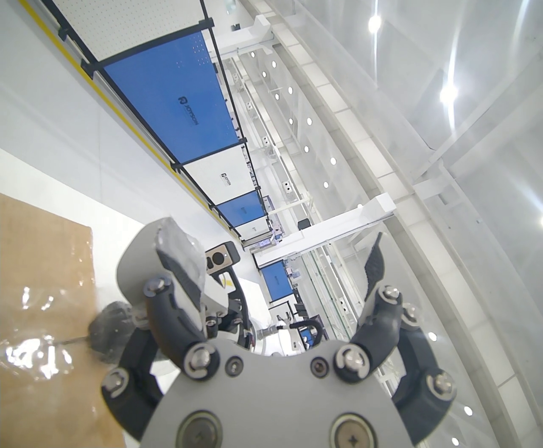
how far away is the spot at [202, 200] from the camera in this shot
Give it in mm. 3854 millimetres
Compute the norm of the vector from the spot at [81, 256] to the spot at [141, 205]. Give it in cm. 192.8 centimetres
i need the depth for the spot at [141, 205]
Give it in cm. 181.5 centimetres
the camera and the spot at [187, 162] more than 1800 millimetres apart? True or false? True
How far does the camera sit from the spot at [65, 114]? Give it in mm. 1227 millimetres
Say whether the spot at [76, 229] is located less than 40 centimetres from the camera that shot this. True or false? True
